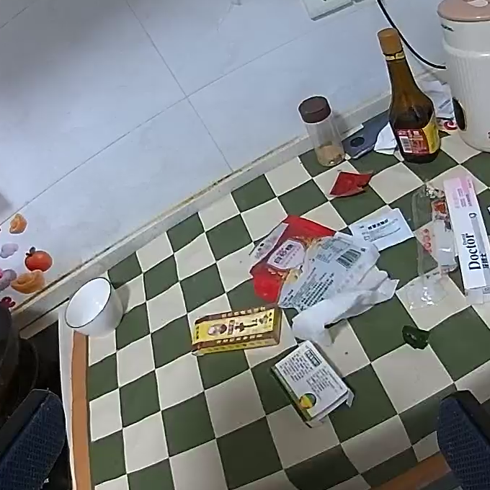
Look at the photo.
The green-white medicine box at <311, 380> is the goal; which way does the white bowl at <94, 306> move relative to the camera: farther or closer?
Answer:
closer
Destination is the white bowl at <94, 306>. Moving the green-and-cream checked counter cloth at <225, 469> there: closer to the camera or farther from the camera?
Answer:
farther
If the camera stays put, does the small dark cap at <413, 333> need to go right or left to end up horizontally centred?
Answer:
left
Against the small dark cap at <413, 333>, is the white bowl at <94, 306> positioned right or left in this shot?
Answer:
left
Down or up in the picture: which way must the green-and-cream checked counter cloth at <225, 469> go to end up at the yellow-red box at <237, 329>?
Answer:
up
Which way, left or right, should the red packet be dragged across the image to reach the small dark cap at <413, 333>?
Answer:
right
